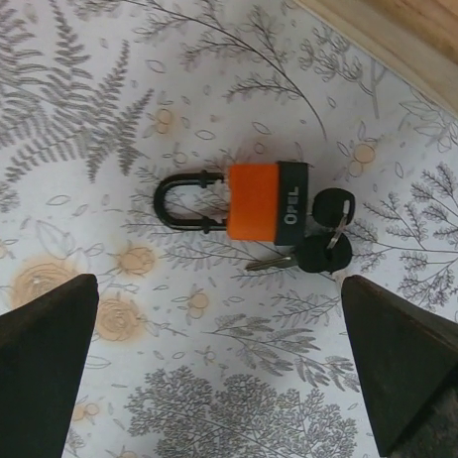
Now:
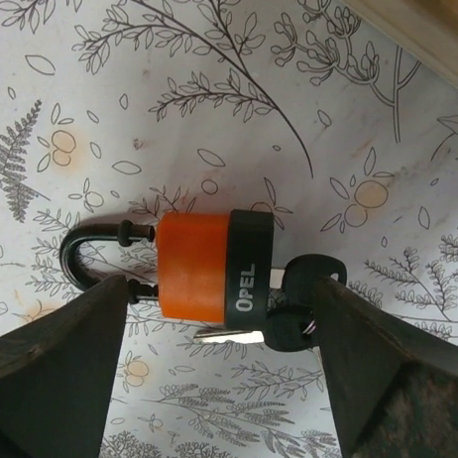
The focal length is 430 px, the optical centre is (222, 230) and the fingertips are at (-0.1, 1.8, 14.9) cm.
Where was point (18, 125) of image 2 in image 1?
[135, 105]
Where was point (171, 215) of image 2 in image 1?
[236, 166]
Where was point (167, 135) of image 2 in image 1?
[233, 113]
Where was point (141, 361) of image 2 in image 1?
[202, 293]
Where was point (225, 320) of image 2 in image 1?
[275, 239]
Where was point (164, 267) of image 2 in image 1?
[233, 199]
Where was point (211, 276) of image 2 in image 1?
[266, 205]
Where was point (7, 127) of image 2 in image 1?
[127, 106]
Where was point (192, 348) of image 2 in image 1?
[242, 280]
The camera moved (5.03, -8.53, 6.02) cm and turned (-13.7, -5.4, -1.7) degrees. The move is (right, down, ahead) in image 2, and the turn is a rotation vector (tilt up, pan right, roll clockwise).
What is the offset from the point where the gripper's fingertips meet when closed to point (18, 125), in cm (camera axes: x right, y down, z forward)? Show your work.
In image 1: (135, 105)
Lens distortion: small
Without the rotation = (135, 105) rotated by (13.7, 5.4, 1.7) degrees = (175, -17)
Shift in x = 175 - 18 = 157 px
Pixels from centre = 175 - 222 = -47 px
Depth = (focal length * move right - pixels from centre * move ahead) / shift = (430 * 5.03 - (-47) * 6.02) / 157 = (2162.9 - (-282.94)) / 157 = 2445.84 / 157 = 15.6 cm
Right of the camera = (x - centre x) * depth / focal length = (18 - 222) * 15.6 / 430 = -7.4 cm
Down from the camera = (y - centre y) * depth / focal length = (125 - 230) * 15.6 / 430 = -3.8 cm
Offset = (right, down, depth) - fingertips = (-7.4, -3.8, 15.6) - (-0.1, 1.8, 14.9) = (-7.3, -5.6, 0.7) cm
Is that point where the fingertips would close? no
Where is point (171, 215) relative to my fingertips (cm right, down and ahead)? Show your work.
In image 1: (236, 166)
Lens distortion: small
Without the rotation = (236, 166) rotated by (13.7, 5.4, 1.7) degrees = (283, 55)
Shift in y = 55 - 215 = -160 px
Pixels from centre = 55 - 230 = -175 px
Depth = (focal length * move down - pixels from centre * move ahead) / shift = (430 * (-8.53) - (-175) * 6.02) / (-160) = (-3667.9 - (-1053.5)) / (-160) = -2614.4 / (-160) = 16.3 cm
Right of the camera = (x - centre x) * depth / focal length = (171 - 222) * 16.3 / 430 = -1.9 cm
Down from the camera = (y - centre y) * depth / focal length = (215 - 230) * 16.3 / 430 = -0.6 cm
Offset = (right, down, depth) - fingertips = (-1.9, -0.6, 16.3) - (-0.1, 1.8, 14.9) = (-1.8, -2.4, 1.4) cm
Is that point where the fingertips would close? no
